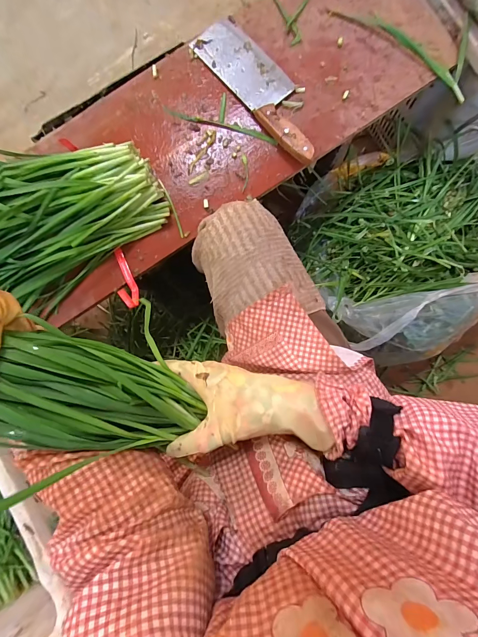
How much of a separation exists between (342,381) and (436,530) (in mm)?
168

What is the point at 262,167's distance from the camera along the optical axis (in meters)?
0.478

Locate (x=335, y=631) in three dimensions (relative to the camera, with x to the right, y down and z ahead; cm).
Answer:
(5.0, 16.3, 15.7)

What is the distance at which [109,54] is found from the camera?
2.943 ft

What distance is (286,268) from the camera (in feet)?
1.202

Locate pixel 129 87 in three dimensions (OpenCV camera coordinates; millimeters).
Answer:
(-178, -377, 493)

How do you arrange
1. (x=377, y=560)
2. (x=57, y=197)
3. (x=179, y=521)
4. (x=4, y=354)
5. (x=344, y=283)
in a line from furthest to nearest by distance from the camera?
1. (x=344, y=283)
2. (x=57, y=197)
3. (x=179, y=521)
4. (x=4, y=354)
5. (x=377, y=560)

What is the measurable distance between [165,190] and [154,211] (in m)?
0.044

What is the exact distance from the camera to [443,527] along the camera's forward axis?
19.3cm

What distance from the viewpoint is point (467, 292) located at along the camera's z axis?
549 millimetres

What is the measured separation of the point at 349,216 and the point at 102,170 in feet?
1.568

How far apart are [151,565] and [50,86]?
1.216 metres

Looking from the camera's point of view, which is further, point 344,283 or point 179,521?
point 344,283

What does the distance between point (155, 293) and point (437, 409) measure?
611 millimetres

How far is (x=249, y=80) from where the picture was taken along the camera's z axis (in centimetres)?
47.8

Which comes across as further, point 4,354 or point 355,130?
point 355,130

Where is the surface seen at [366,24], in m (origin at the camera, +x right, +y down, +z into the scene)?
(0.205, -0.473, 0.485)

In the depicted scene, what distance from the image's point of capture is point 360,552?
0.642ft

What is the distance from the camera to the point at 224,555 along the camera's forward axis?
0.292 metres

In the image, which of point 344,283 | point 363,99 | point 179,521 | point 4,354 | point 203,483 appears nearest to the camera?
point 4,354

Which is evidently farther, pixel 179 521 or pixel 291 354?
pixel 291 354

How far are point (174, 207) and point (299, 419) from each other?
368 mm

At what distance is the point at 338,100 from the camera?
1.572ft
